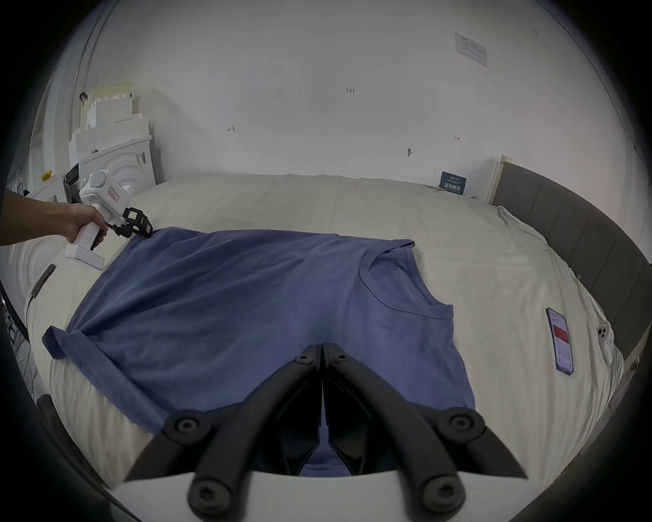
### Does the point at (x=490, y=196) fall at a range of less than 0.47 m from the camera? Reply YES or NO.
NO

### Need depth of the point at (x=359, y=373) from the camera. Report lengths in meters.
Somewhere near 0.072 m.

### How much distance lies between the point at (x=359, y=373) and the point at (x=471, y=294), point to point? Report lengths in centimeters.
Around 30.8 cm, point to point.

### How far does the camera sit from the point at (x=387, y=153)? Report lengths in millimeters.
874 mm.

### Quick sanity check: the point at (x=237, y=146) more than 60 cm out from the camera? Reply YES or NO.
YES

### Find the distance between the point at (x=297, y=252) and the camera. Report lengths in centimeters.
30.2 cm from the camera.

